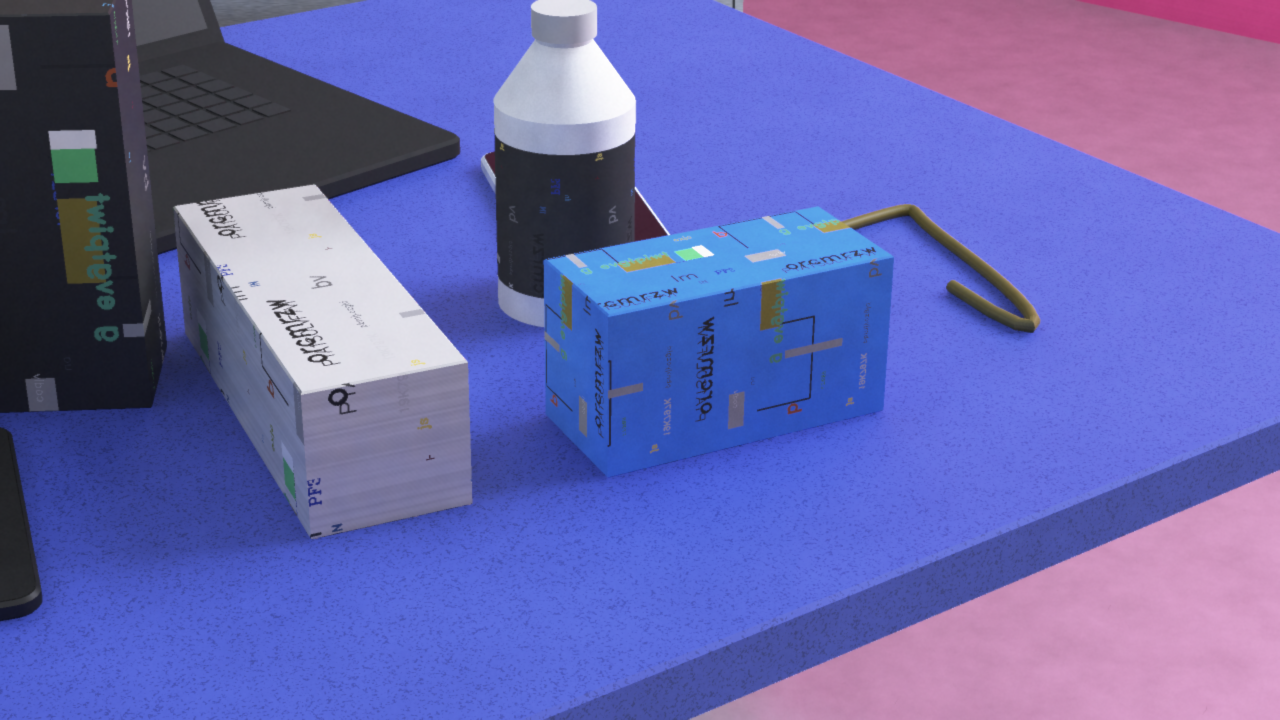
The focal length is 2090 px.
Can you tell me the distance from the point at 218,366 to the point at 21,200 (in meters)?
0.113

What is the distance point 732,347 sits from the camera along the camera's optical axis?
863 mm

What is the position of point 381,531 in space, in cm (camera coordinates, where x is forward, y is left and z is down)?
(82.3, 10.2, 6.8)

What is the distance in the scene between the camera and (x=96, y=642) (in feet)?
2.470

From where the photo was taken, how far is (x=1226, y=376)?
0.950m

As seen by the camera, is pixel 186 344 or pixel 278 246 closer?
pixel 278 246

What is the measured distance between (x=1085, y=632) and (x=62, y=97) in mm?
1443

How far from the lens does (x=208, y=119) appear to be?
3.937 feet

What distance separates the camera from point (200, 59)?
1.298 metres

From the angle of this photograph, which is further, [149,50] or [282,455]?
[149,50]

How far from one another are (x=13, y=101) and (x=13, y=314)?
0.096 metres

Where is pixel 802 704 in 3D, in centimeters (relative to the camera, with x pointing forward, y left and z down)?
(195.5, -15.2, 32.2)

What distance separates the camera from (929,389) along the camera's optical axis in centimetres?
93.6

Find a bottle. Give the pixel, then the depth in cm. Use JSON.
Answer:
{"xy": [560, 154], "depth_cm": 94.8}

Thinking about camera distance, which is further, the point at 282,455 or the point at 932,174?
the point at 932,174

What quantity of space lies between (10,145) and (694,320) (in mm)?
288

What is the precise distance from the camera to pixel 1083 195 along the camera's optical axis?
1143 millimetres

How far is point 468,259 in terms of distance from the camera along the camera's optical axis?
1.059 meters
